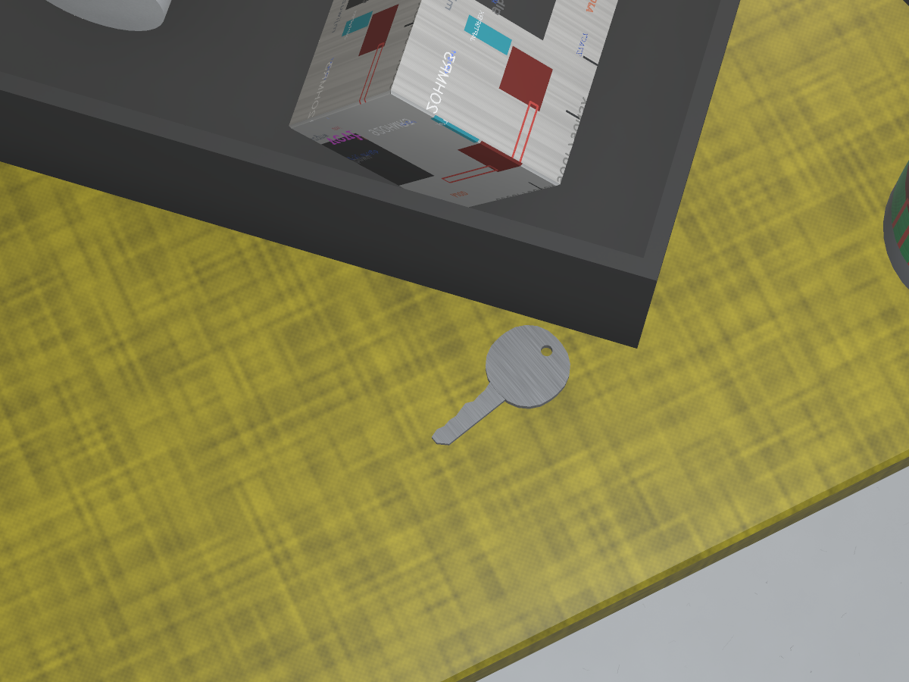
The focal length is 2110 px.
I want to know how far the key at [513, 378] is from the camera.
72.1 centimeters.
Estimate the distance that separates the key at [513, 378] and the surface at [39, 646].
18.2 centimeters.
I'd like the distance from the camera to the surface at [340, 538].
70.9 centimeters.
